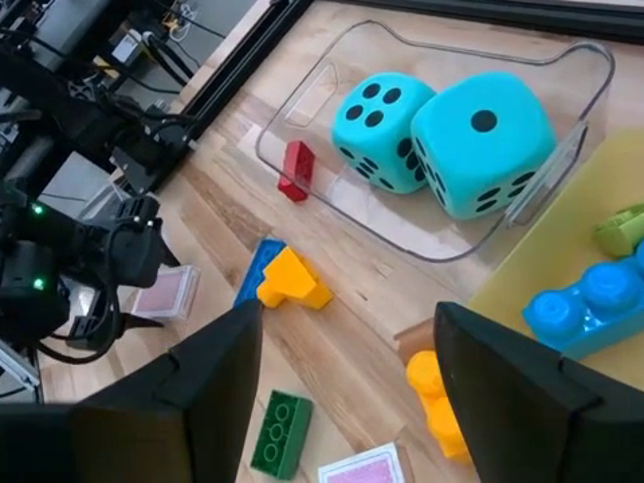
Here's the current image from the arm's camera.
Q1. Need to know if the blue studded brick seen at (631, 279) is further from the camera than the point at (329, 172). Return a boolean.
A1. False

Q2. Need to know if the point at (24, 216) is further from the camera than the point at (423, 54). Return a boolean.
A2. False

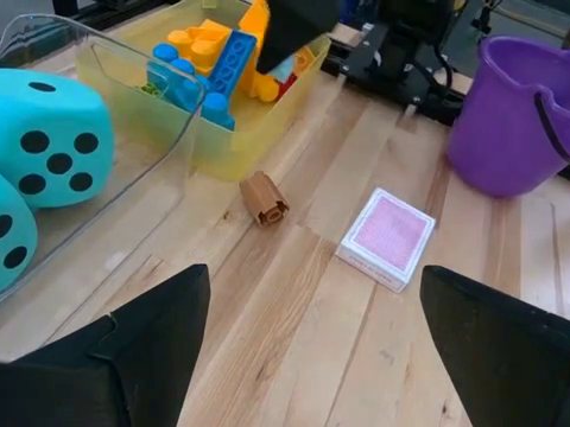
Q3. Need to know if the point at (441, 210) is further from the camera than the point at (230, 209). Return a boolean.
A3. True

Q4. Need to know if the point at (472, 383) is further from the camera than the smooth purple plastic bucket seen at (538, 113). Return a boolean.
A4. False

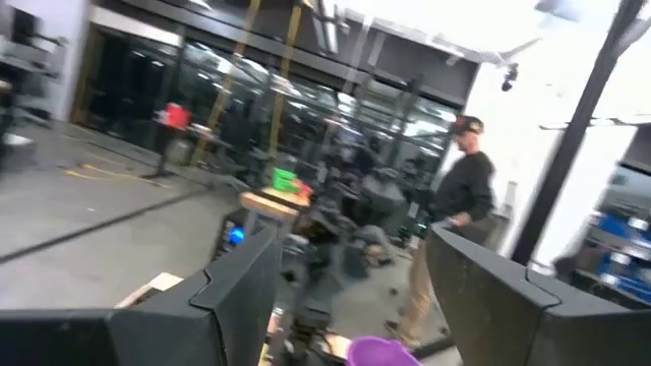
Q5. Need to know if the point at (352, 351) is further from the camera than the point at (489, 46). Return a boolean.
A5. False

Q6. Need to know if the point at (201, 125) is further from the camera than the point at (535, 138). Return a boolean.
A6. True

